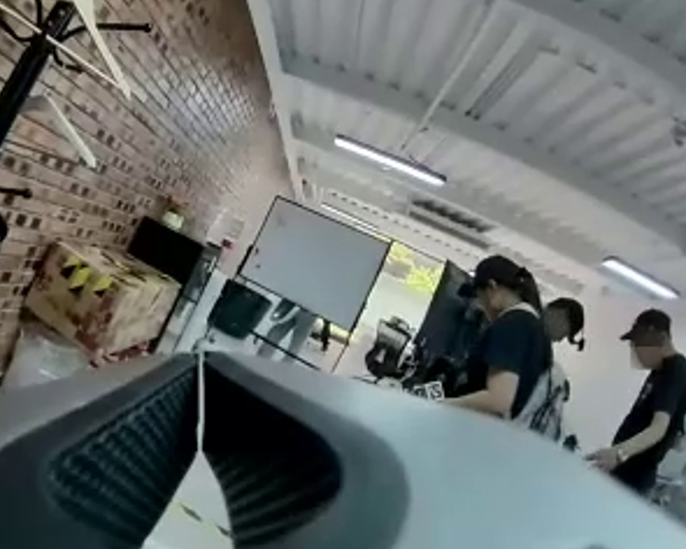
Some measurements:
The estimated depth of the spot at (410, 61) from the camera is 250 cm.
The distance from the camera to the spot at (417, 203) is 474 cm.
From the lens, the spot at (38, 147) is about 75 cm away.
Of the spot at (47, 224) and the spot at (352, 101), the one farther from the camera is the spot at (352, 101).
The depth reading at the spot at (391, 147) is 389 cm.
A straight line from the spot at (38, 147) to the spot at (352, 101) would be 293 cm long.
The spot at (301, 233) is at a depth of 325 cm.
